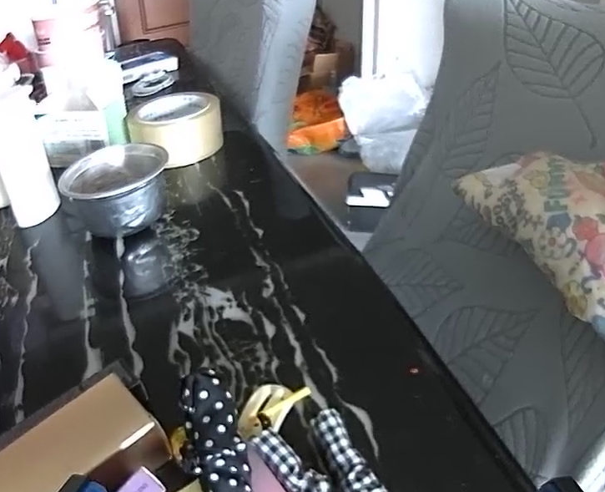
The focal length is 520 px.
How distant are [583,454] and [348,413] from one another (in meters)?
0.218

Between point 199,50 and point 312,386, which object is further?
point 199,50

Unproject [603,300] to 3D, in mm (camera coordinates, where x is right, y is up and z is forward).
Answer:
(187, -28, 279)

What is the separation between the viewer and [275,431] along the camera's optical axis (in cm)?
24.5

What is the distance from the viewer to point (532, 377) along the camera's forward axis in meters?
0.397

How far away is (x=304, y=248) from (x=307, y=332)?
9.0 centimetres

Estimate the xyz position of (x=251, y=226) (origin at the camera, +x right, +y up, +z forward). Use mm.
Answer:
(-43, 16, 432)

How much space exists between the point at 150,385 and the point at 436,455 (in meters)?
0.175

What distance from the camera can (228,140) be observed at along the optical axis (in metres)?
0.573

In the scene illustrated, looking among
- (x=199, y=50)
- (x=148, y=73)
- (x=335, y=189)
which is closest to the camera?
(x=148, y=73)

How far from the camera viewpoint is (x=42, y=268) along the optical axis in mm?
401

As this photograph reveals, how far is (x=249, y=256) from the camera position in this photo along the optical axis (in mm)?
399

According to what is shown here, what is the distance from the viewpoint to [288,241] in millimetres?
411

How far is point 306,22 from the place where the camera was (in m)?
0.632

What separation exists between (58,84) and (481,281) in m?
0.505

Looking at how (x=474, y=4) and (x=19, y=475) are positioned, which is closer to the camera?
(x=19, y=475)

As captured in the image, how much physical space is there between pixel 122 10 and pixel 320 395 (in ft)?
12.797

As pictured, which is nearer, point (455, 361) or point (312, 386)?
point (312, 386)

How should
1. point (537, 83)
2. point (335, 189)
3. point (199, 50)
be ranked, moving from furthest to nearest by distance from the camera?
point (335, 189) → point (199, 50) → point (537, 83)

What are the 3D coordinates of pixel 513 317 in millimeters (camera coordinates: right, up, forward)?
(187, -59, 426)

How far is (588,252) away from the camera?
291mm

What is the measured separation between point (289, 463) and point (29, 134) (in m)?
0.383

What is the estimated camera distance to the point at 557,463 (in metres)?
0.359
